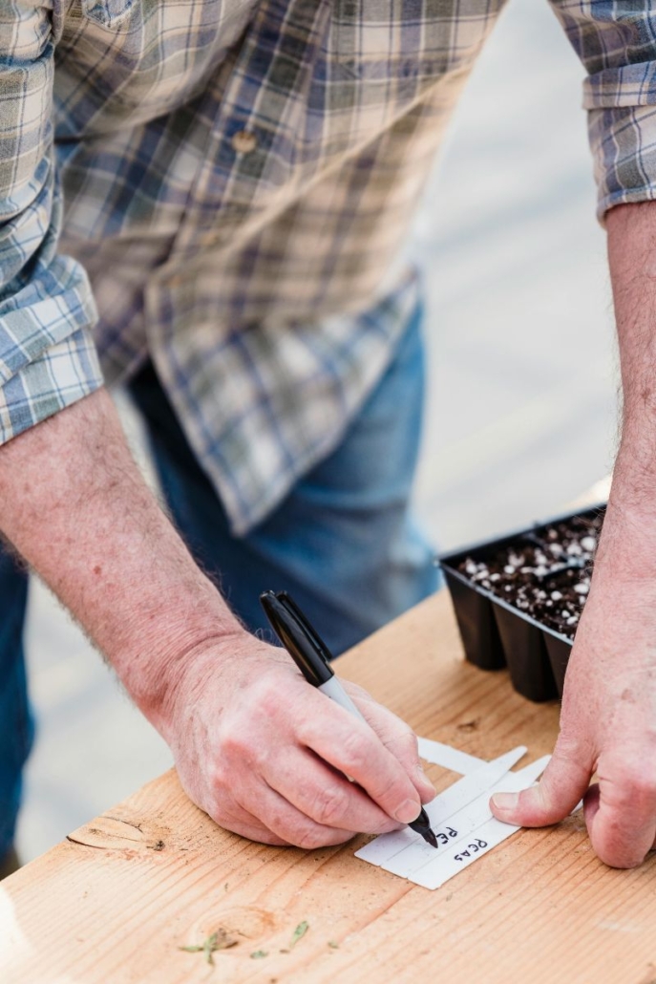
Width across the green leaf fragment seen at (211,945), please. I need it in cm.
1.1 cm

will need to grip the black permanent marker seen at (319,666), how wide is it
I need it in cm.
1.3 cm

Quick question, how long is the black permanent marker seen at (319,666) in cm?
12.5 cm

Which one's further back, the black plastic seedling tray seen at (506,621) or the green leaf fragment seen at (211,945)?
the black plastic seedling tray

